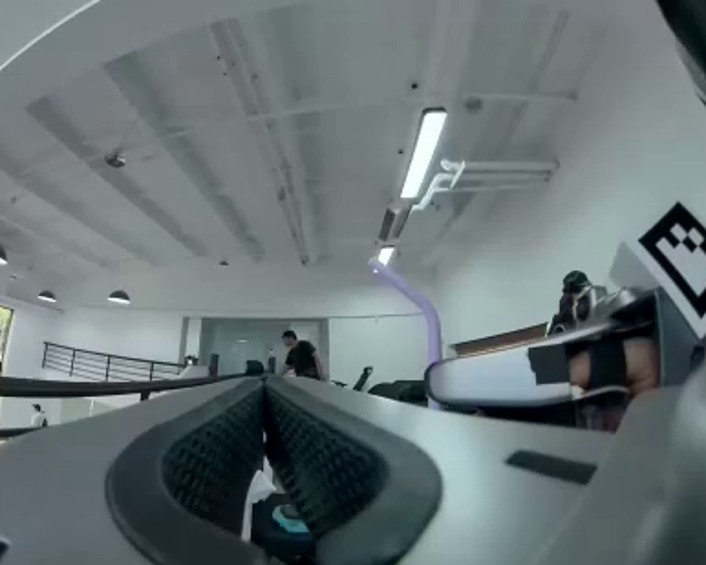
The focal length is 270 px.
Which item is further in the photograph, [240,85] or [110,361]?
[110,361]

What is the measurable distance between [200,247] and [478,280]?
5318mm

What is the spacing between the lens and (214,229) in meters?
4.495

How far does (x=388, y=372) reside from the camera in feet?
18.772

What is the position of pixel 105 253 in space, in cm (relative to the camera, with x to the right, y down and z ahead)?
(-523.7, -51.5, 427.6)

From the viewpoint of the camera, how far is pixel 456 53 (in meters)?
1.643

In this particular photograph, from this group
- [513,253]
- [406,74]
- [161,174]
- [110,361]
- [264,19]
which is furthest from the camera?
[110,361]

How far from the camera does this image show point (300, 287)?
5.836m

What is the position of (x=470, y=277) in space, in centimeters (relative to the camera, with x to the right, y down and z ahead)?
(200.0, -6.7, 477.8)

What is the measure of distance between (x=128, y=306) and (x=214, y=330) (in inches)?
85.92

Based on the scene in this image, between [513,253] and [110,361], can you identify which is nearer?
[513,253]

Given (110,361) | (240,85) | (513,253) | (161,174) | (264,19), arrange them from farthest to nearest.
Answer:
(110,361), (513,253), (161,174), (240,85), (264,19)

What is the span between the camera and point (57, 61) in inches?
14.54

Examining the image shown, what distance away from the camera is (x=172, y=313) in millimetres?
5241

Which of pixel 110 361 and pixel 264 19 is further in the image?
pixel 110 361

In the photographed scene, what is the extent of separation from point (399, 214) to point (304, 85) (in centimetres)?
174.3

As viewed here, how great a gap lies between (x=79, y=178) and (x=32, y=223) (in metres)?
1.982

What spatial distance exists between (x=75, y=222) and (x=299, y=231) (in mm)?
4066

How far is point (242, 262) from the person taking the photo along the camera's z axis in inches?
225.75

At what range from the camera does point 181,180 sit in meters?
3.018

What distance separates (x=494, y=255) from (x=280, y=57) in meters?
3.825

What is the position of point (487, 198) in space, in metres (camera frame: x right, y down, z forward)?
(1.908, -1.103, 3.765)

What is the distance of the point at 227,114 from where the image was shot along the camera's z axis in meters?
2.158
